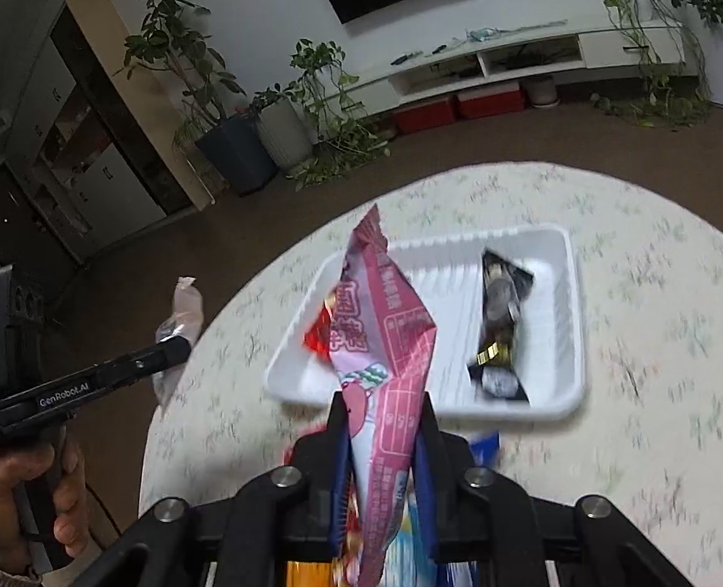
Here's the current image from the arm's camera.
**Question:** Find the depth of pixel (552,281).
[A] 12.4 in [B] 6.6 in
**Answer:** [A] 12.4 in

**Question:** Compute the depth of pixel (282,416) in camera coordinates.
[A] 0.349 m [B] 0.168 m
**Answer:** [A] 0.349 m

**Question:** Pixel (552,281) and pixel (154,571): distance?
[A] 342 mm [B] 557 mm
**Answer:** [A] 342 mm

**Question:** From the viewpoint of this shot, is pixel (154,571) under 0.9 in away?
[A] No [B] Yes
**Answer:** [A] No

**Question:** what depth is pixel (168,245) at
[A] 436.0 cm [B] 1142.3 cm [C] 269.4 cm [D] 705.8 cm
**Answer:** [C] 269.4 cm

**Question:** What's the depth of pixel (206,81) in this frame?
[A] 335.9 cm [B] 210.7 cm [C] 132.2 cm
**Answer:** [B] 210.7 cm

